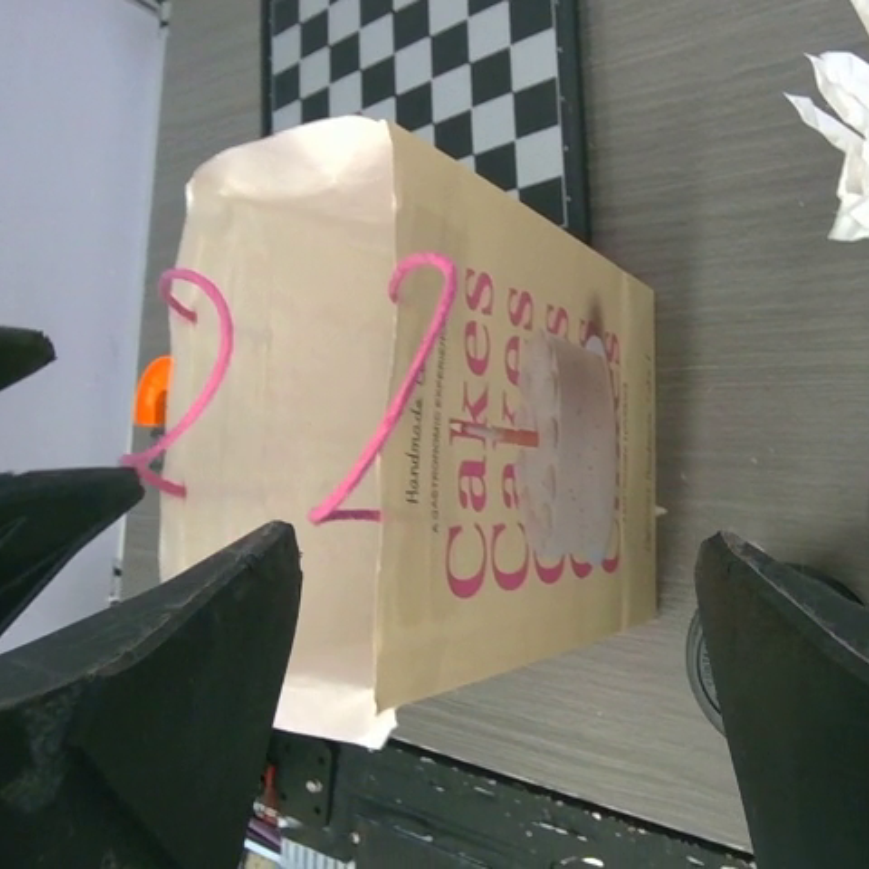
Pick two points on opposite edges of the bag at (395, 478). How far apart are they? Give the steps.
Actual span ≈ 20.7 cm
Edges: (395, 127), (395, 706)
Span in the image = 706 - 127 = 579 px
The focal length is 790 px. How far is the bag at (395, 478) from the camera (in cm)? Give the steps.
Distance from the camera = focal length · actual span / span in the image = 790 · 20.7 / 579 = 28.2 cm
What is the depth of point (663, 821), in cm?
47.9
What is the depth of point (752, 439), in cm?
46.4
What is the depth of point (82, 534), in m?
0.25
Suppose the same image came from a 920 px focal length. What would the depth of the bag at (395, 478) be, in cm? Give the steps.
Distance from the camera = focal length · actual span / span in the image = 920 · 20.7 / 579 = 32.9 cm
